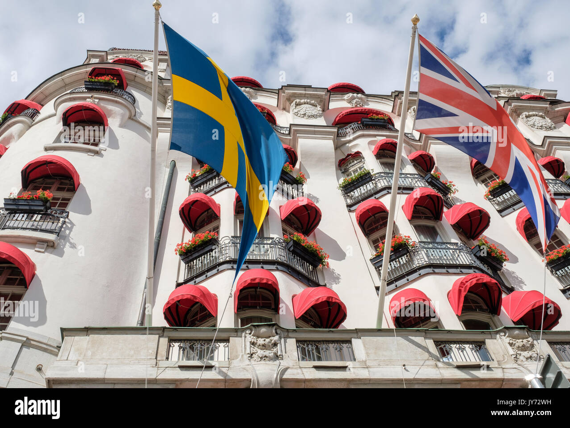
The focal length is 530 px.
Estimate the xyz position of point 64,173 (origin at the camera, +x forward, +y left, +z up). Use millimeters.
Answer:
(20030, 8431, 1544)

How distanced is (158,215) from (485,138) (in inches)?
495

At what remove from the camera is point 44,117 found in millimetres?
25034

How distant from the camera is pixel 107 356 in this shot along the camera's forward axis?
11899 mm

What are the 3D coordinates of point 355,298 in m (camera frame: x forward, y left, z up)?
(18.15, -2.44, -2.92)

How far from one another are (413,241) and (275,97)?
653 inches

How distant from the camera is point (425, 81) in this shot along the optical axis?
1501 centimetres

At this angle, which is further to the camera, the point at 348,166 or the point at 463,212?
the point at 348,166

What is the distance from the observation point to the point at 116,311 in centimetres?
1646

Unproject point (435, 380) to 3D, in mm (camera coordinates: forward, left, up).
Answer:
(11919, -3413, -3763)

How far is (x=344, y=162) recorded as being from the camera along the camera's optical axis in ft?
88.0

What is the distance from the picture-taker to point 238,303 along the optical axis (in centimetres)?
1656

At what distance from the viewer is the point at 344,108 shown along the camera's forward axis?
32.4 m

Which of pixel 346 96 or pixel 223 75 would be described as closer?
pixel 223 75

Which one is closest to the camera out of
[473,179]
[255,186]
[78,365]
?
[78,365]

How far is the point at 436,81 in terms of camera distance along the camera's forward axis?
15.1 meters

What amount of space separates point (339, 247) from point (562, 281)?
27.9 ft

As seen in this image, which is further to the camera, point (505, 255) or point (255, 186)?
point (505, 255)

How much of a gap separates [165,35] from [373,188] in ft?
40.5

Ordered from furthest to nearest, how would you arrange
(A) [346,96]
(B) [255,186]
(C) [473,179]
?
(A) [346,96], (C) [473,179], (B) [255,186]

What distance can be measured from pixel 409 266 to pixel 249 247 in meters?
8.45

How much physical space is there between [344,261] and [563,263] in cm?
859

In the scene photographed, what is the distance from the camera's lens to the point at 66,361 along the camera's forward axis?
11.6m
